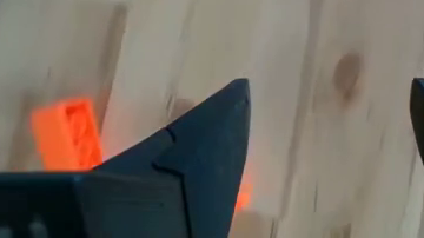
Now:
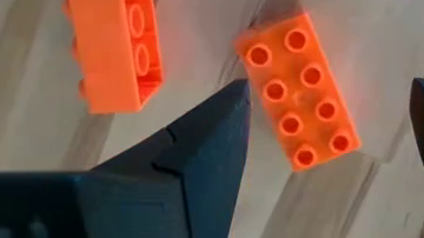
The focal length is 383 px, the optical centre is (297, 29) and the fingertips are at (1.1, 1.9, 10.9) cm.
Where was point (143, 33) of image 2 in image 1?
[89, 157]
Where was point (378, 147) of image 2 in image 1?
[273, 208]
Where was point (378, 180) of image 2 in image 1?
[280, 235]
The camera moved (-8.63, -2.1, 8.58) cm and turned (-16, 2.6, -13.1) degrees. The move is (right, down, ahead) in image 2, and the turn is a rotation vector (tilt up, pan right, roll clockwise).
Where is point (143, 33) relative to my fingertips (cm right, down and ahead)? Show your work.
In image 1: (89, 157)
Lens distortion: small
Without the rotation = (89, 157) rotated by (16, -2.6, 13.1) degrees = (62, -3)
Disparity in x = 62 - 143 = -81 px
Pixels from centre = 62 - 297 = -235 px
Depth = (focal length × move right - pixels from centre × move ahead) / disparity = (383 × (-8.63) - (-235) × 8.58) / (-81) = (-3305.29 - (-2016.3)) / (-81) = -1288.99 / (-81) = 15.9 cm
Right of the camera = (x - centre x) × depth / focal length = (143 - 297) × 15.9 / 383 = -6.4 cm
Down from the camera = (y - centre y) × depth / focal length = (33 - 29) × 15.9 / 383 = 0.2 cm
Offset = (right, down, depth) - fingertips = (-6.4, 0.2, 15.9) - (1.1, 1.9, 10.9) = (-7.5, -1.7, 5.0) cm
Would the fingertips close on that exact spot? no
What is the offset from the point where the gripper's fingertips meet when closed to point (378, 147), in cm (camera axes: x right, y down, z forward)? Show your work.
In image 1: (273, 208)
Lens distortion: small
Without the rotation = (273, 208) rotated by (16, -2.6, 13.1) degrees = (233, 81)
Disparity in x = 233 - 378 = -145 px
Pixels from centre = 233 - 297 = -64 px
Depth = (focal length × move right - pixels from centre × move ahead) / disparity = (383 × (-8.63) - (-64) × 8.58) / (-145) = (-3305.29 - (-549.12)) / (-145) = -2756.17 / (-145) = 19.0 cm
Right of the camera = (x - centre x) × depth / focal length = (378 - 297) × 19.0 / 383 = 4.0 cm
Down from the camera = (y - centre y) × depth / focal length = (147 - 29) × 19.0 / 383 = 5.9 cm
Offset = (right, down, depth) - fingertips = (4.0, 5.9, 19.0) - (1.1, 1.9, 10.9) = (2.9, 4.0, 8.1) cm
Would the fingertips close on that exact spot? no
